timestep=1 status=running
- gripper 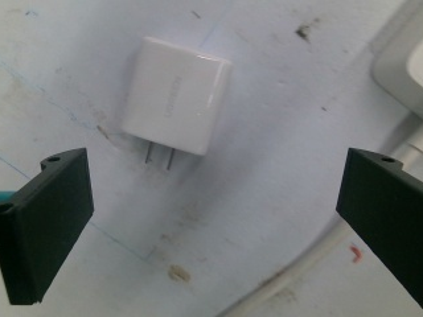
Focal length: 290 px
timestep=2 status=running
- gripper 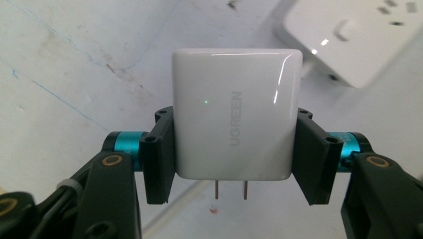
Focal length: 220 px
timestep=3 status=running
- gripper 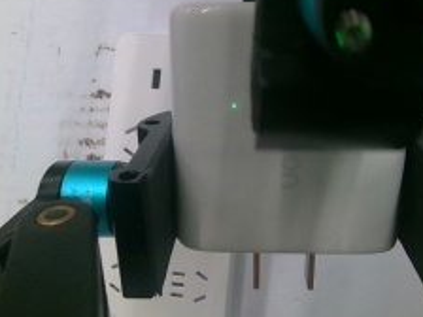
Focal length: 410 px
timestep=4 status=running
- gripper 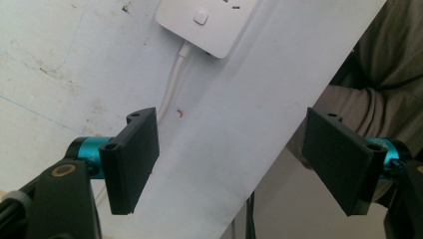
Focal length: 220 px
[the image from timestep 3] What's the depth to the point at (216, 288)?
Maybe 9.6 inches.
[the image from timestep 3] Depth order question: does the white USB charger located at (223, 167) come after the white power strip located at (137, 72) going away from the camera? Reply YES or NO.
NO
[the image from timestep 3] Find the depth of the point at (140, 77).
I'd estimate 10.2 inches.
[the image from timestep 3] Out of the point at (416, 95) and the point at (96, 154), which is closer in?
The nearer one is the point at (416, 95).
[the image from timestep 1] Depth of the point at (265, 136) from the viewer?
Somewhere near 6.6 inches.
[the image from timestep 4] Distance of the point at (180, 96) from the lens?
Its depth is about 10.7 inches.
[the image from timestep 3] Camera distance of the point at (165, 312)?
It's 9.8 inches away.
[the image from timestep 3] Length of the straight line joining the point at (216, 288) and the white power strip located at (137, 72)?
That's roughly 5.5 inches.
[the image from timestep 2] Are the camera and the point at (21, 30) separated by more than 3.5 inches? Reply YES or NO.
YES
